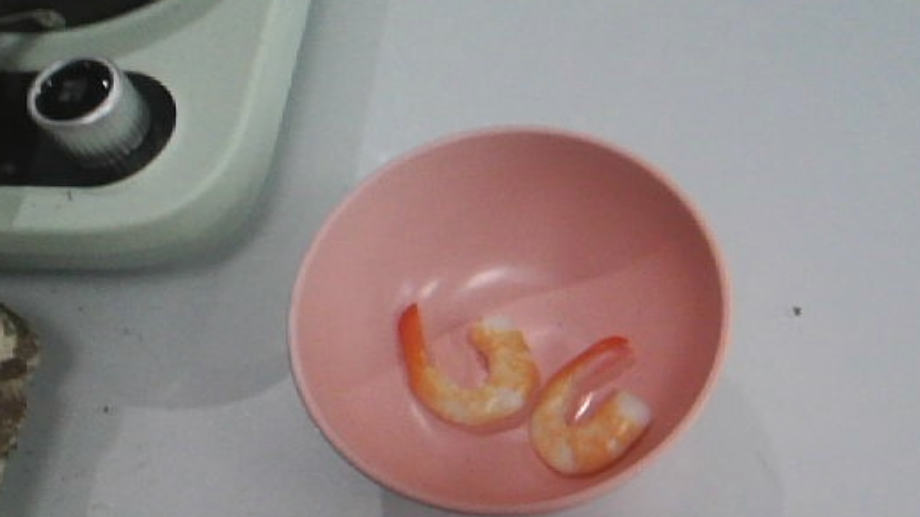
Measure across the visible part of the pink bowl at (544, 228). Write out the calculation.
True size ≈ 13.4 cm
Edges: (290, 321), (727, 321)
Size in the image = 727 − 290 = 437 px
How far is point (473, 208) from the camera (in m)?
0.314
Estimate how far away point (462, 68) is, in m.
0.386
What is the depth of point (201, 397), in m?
0.328
